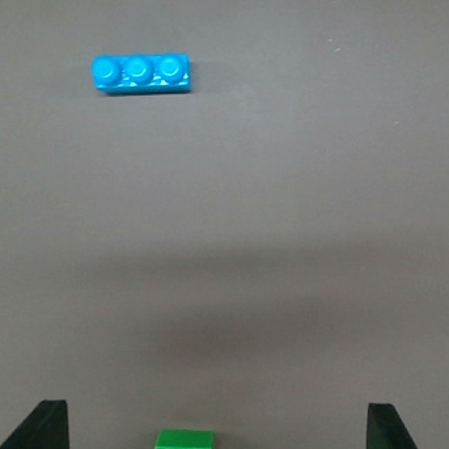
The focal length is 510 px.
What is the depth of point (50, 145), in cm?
55.1
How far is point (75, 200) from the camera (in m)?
0.560
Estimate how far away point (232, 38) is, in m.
0.544
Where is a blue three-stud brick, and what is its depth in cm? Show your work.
Position in the image: (147, 72)
Opposite edges: (93, 75), (189, 72)
Span in the image = sqrt((189 - 93)^2 + (75 - 72)^2) = 96 px
Actual span: about 9.4 cm
Depth = focal length * actual span / span in the image = 510 * 9.4 / 96 = 49.9 cm
